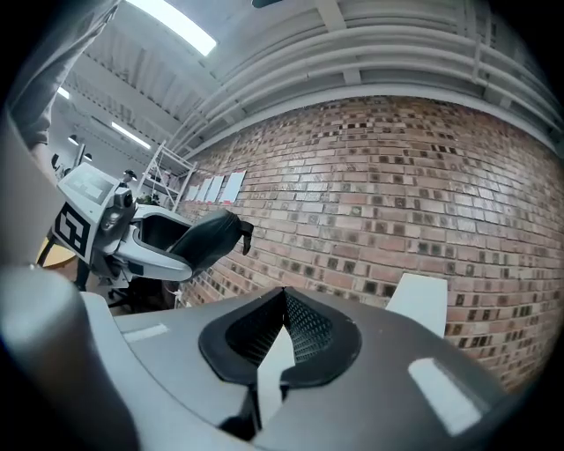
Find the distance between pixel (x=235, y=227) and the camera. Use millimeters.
about 152 mm
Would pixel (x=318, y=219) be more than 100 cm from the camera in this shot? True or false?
false
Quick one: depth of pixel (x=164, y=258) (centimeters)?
about 11.6 cm
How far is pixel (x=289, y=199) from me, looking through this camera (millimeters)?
about 723 mm
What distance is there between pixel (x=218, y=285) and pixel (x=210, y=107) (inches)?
about 85.1 in
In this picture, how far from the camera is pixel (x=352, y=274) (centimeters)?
about 47.1 cm
